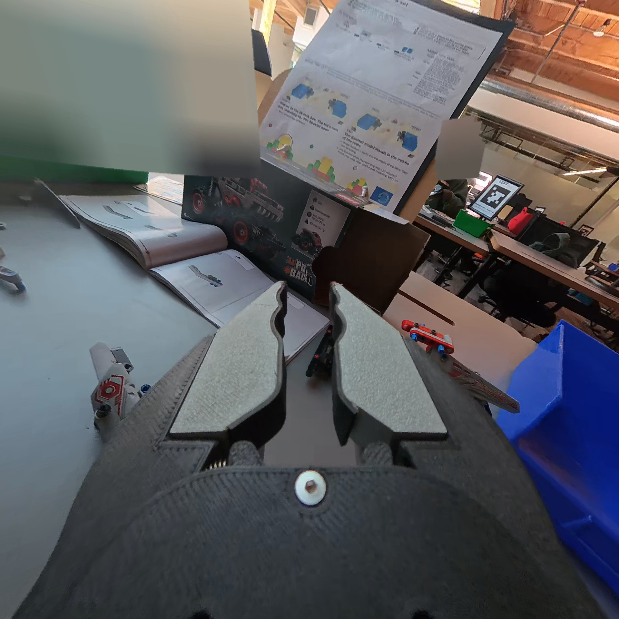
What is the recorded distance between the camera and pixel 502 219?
387.2cm

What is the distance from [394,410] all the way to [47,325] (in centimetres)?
27.3

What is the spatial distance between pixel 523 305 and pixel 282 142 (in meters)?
2.19

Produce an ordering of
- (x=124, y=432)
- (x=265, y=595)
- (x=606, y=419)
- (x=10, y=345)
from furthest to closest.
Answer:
(x=606, y=419)
(x=10, y=345)
(x=124, y=432)
(x=265, y=595)

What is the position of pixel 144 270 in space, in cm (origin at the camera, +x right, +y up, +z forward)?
(-19.1, 4.5, 30.1)

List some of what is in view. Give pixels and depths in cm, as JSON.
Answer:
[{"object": "red sticker", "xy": [110, 388], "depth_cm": 16.6}, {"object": "blue bin", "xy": [569, 418], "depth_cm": 37.7}, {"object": "open instruction booklet", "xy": [207, 278], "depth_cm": 31.8}, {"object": "printed sheet", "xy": [368, 100], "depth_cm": 43.8}, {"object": "grey table", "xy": [67, 318], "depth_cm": 22.0}]

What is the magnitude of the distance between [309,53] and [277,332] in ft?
1.92

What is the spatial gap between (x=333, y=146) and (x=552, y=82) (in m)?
7.21

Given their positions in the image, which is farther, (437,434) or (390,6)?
(390,6)

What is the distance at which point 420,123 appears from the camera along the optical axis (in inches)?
16.63

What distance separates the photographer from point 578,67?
4.29 m

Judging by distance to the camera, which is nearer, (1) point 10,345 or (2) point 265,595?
(2) point 265,595

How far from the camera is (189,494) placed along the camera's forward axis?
0.159ft

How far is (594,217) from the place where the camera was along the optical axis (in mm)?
4950

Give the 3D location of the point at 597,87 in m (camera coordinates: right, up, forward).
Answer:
(4.835, 3.731, 4.359)

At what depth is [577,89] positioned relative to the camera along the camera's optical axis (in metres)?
4.55

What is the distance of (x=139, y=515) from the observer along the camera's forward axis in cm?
4.6

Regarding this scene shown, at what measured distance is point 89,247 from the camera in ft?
0.98
